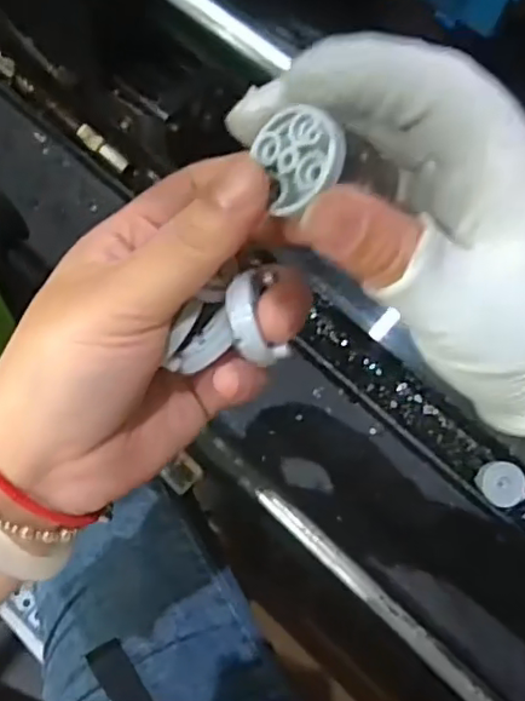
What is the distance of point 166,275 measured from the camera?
19.1 cm

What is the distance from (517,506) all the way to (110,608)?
295mm

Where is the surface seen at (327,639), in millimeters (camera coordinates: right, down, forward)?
(71, 333, 804)

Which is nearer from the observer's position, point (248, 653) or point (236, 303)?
point (236, 303)

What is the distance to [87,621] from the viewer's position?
0.493 meters

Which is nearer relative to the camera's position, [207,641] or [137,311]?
[137,311]

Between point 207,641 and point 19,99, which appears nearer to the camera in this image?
point 207,641

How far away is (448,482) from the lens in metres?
0.490

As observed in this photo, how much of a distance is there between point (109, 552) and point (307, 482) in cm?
15.6

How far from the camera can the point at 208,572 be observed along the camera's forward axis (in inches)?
20.65

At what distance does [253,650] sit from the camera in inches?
20.22

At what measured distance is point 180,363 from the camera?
0.711ft

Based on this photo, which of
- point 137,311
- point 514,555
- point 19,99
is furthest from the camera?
point 19,99

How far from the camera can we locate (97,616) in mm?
492

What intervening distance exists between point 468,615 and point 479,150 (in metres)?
0.371

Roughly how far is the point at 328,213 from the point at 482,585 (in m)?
0.374

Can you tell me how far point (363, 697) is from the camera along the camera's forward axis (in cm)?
78.8

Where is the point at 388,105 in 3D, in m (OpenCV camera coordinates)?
(0.033, -0.065, 0.191)

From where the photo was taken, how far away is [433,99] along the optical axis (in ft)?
0.623

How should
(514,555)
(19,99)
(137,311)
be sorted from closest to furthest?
(137,311) < (514,555) < (19,99)

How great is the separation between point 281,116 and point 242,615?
432 mm

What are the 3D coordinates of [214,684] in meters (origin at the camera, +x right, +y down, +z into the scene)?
(-0.035, 0.236, 0.485)
